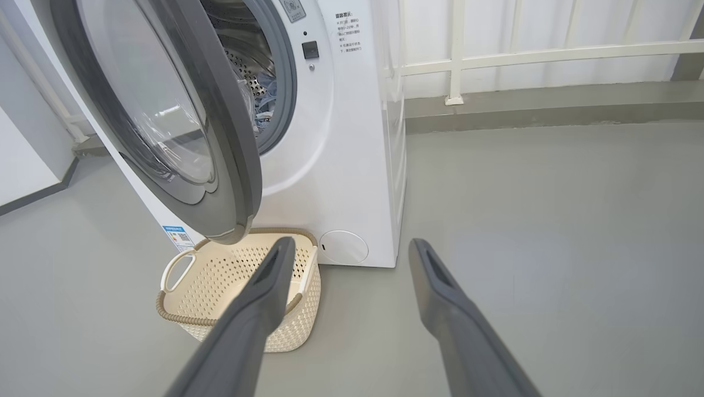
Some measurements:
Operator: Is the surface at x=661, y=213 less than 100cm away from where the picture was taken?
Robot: Yes
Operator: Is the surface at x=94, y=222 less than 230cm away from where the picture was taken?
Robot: Yes
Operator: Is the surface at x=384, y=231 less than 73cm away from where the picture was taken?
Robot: Yes
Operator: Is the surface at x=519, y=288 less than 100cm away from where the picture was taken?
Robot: Yes
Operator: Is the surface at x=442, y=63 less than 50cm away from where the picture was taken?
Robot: No
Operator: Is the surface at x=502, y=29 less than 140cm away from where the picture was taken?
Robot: Yes
